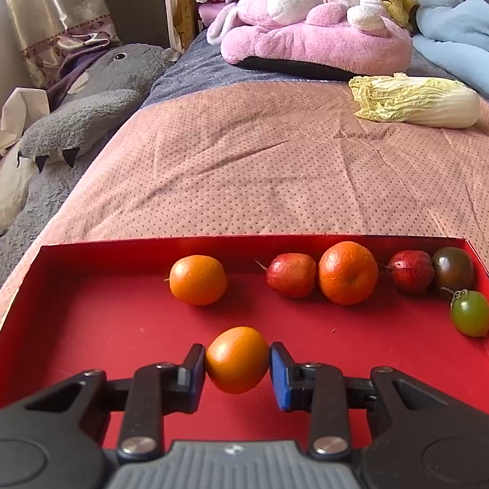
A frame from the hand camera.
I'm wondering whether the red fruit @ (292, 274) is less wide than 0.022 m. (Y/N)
N
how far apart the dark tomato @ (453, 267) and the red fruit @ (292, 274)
0.120 m
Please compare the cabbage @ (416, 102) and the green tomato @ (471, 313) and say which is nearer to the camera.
the green tomato
